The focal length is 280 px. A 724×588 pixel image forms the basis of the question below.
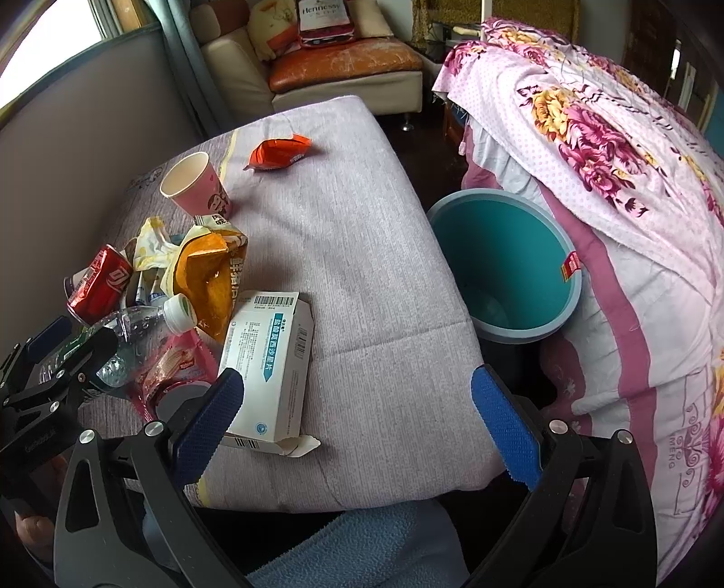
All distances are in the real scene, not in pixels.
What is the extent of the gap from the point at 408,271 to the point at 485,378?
0.165 m

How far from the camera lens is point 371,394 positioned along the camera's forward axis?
0.681ft

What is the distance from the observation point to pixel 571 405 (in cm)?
34.3

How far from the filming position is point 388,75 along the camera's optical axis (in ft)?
2.828

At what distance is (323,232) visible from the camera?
0.951 feet

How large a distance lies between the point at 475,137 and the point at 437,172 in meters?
0.514

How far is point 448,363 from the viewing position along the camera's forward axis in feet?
0.689

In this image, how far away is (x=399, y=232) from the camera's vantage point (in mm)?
274

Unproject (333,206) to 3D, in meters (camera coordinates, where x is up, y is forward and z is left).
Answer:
(0.097, 0.306, 0.027)

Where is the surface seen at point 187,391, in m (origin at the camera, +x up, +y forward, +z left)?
(-0.084, 0.190, 0.142)

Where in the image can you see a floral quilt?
(588, 136)

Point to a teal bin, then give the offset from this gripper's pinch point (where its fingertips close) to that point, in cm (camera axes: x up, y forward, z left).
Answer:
[507,267], offset (8.0, 30.8, -26.2)

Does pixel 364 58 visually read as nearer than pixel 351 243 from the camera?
No

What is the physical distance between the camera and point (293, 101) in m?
0.918

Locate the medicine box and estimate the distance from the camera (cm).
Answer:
(267, 362), 20.3 cm

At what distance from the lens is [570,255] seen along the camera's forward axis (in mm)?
300

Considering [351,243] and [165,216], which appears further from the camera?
[165,216]

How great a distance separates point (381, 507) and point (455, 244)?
15.02 inches

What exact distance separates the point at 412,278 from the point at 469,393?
0.370ft

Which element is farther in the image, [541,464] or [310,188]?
[310,188]
